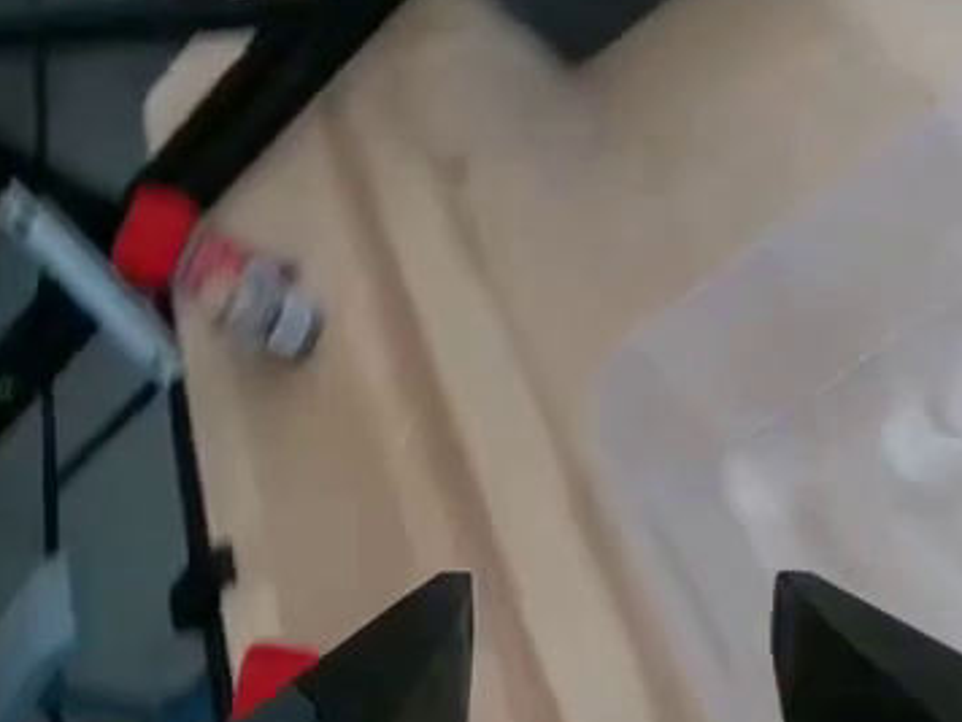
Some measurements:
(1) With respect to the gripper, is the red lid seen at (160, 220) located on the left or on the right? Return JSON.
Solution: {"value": "left"}
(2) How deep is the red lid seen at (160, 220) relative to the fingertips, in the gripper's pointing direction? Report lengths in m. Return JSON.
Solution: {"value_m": 0.385}
